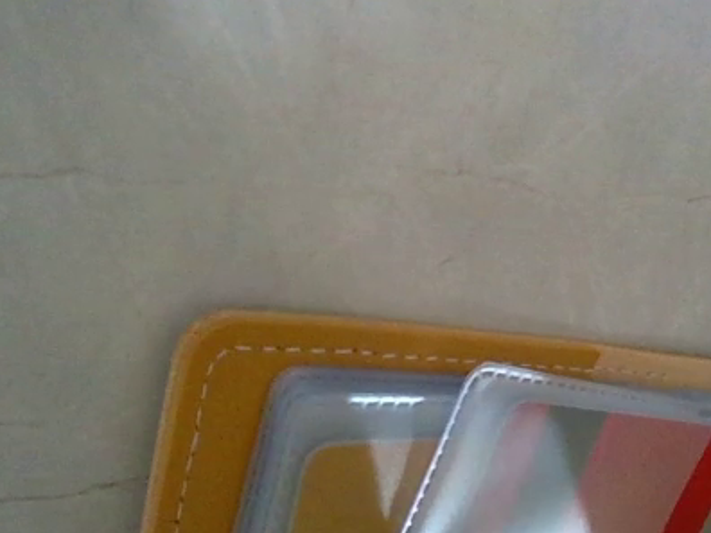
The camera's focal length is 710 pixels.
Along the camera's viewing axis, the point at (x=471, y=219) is 8cm out.
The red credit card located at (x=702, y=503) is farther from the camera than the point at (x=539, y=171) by 3cm.
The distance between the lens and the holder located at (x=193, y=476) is 8cm.
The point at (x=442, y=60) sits 7cm from the camera.
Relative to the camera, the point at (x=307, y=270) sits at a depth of 8cm.
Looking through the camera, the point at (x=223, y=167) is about 7cm away.
